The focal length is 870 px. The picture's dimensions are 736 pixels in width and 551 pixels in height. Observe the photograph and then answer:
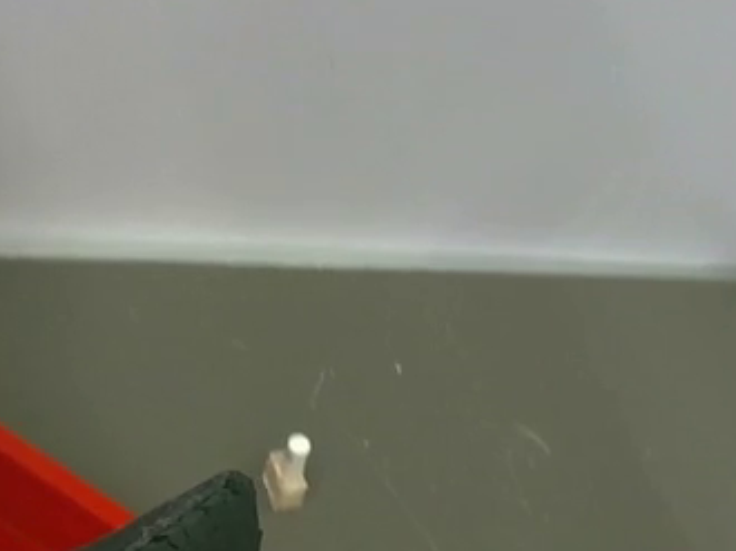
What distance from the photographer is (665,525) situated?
2.417 ft

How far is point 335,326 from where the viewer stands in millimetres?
788

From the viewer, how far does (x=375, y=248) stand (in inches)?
34.19

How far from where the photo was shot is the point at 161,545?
11.1cm

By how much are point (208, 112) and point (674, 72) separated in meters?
0.420

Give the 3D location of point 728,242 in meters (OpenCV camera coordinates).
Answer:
(0.436, -0.043, 1.021)

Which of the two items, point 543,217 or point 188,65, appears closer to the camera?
point 188,65

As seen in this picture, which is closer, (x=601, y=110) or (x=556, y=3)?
(x=556, y=3)

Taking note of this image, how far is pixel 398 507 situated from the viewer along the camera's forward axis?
0.676m

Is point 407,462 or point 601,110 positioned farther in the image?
point 601,110

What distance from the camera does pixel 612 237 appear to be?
0.958 metres

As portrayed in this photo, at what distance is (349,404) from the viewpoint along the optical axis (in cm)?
73.4

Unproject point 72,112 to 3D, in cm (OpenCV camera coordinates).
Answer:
(-21.7, -11.9, 70.3)

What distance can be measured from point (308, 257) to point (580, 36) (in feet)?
1.029

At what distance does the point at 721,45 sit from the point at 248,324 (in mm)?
498

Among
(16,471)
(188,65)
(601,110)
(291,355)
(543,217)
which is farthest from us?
(543,217)

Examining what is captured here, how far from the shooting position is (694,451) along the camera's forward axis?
0.810 metres

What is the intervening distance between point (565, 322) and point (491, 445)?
0.196m

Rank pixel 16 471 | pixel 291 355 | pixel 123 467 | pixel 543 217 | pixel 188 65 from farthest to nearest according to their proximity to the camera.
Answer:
pixel 543 217 > pixel 291 355 > pixel 188 65 > pixel 123 467 > pixel 16 471

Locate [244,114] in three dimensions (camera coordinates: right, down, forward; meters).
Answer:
(-0.096, -0.126, 0.736)

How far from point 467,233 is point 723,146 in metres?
0.287

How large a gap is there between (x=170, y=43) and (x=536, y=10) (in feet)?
0.937

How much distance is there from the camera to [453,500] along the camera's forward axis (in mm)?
695
